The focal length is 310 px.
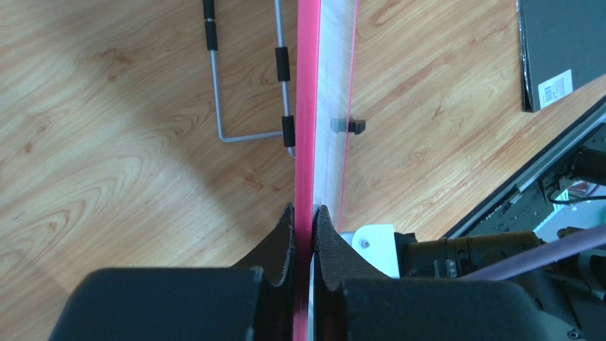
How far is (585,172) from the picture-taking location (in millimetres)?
578

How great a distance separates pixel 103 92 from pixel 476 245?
36.0cm

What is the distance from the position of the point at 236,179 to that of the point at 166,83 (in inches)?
4.91

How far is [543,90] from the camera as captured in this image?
498 millimetres

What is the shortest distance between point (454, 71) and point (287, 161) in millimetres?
278

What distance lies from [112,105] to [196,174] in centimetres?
10.3

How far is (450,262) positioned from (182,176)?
27.7cm

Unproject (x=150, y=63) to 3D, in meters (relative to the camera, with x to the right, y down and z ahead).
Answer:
(-0.151, -0.106, 0.294)

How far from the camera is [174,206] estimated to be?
1.113 ft

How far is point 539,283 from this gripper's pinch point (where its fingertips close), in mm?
175

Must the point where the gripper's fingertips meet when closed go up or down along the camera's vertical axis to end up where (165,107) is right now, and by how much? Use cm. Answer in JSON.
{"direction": "up", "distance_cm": 8.6}

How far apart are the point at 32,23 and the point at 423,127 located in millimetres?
445

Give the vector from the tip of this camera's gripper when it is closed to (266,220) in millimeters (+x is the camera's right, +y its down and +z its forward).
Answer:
(-51, 41, 238)

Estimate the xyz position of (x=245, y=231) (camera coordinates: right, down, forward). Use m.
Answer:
(-0.077, 0.072, 0.381)

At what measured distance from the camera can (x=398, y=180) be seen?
1.487 ft

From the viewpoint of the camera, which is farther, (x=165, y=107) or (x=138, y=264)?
(x=138, y=264)

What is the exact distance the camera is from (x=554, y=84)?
504 mm

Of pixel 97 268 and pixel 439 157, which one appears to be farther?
pixel 439 157

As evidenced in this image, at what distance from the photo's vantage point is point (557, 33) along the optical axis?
48.4 cm

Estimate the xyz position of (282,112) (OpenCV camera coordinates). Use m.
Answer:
(-0.029, -0.071, 0.357)

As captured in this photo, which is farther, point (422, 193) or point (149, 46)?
point (422, 193)

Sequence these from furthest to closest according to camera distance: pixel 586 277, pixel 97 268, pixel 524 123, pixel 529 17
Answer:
1. pixel 524 123
2. pixel 529 17
3. pixel 97 268
4. pixel 586 277

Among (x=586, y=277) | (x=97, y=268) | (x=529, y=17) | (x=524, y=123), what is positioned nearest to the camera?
(x=586, y=277)

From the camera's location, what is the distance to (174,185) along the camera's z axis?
1.094 feet

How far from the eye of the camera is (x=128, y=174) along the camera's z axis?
1.027ft

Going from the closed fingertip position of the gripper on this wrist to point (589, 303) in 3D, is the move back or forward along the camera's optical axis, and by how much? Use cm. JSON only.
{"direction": "forward", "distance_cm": 4.1}

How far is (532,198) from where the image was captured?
590 millimetres
